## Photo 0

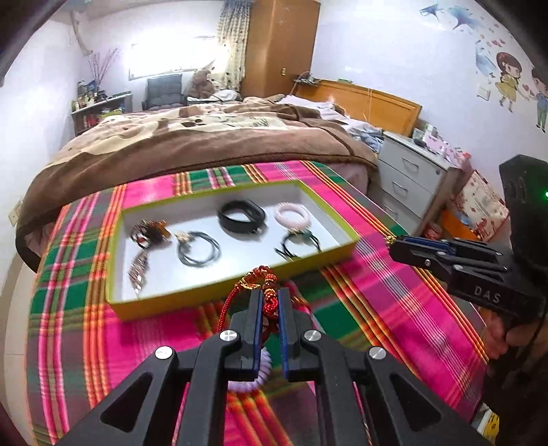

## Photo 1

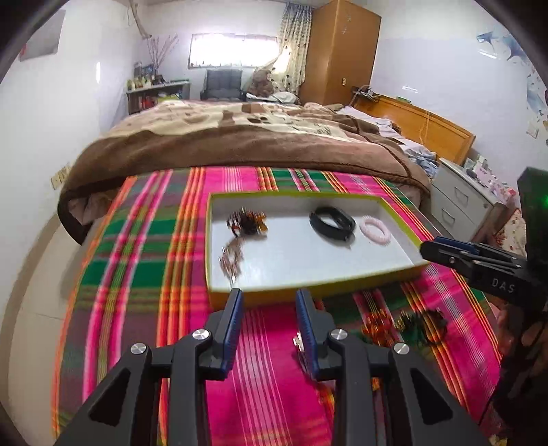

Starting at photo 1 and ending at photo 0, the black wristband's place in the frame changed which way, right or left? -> left
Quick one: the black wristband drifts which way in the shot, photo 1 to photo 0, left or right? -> left
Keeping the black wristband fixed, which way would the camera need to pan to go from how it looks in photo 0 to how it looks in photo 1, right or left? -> left
